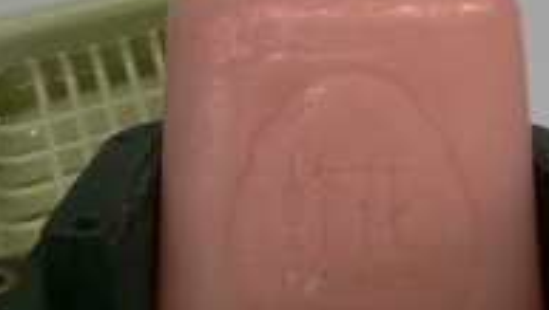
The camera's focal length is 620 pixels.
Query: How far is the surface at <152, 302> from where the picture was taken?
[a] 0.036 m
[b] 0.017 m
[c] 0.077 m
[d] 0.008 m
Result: c
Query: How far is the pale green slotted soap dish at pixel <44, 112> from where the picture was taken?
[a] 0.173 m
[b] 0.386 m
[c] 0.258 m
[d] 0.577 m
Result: a
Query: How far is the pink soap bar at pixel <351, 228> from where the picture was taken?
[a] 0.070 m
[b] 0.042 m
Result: a
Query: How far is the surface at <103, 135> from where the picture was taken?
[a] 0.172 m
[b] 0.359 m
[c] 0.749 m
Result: a
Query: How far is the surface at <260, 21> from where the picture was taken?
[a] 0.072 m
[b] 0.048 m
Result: a
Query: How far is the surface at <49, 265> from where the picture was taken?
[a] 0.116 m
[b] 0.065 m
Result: b
